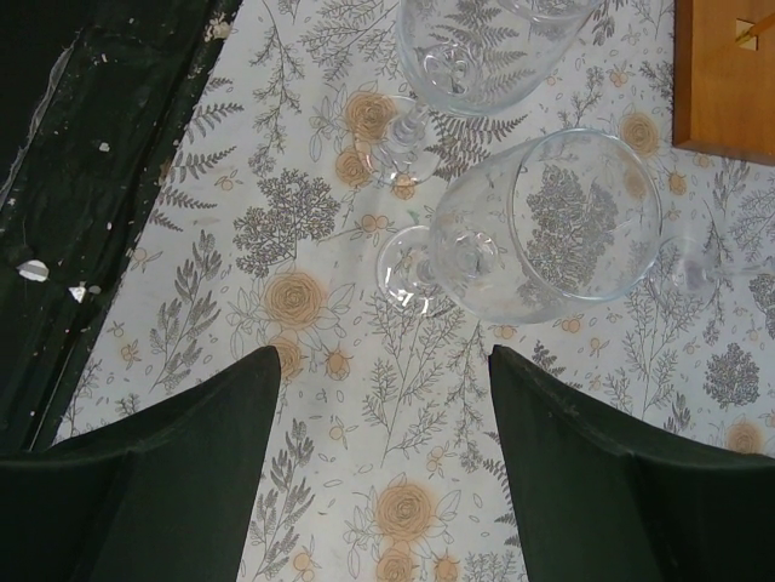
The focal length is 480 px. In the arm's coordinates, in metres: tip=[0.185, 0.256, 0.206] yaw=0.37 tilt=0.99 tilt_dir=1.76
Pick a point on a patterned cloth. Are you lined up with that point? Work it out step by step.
Patterned cloth: pixel (385, 488)
Going straight down, the gripper lands at: (315, 347)
Gap right in the image ≈ 0.051 m
Gap up in the image ≈ -0.100 m
Image right, in the arm's axes = (cos(yaw), sin(yaw)) = (cos(0.37), sin(0.37)) = (0.932, 0.362)
Image up, in the arm's axes = (-sin(yaw), cos(yaw)) = (-0.362, 0.932)
Move = gap right * image right + gap up * image up = 0.051 * (0.932, 0.362) + (-0.100) * (-0.362, 0.932) = (0.084, -0.075) m
Goal = tip + move = (0.185, 0.256) + (0.084, -0.075) = (0.269, 0.181) m
Length of the move = sqrt(0.084^2 + (-0.075)^2) = 0.113 m
Lined up (within 0.02 m)? 0.113 >= 0.02, so no
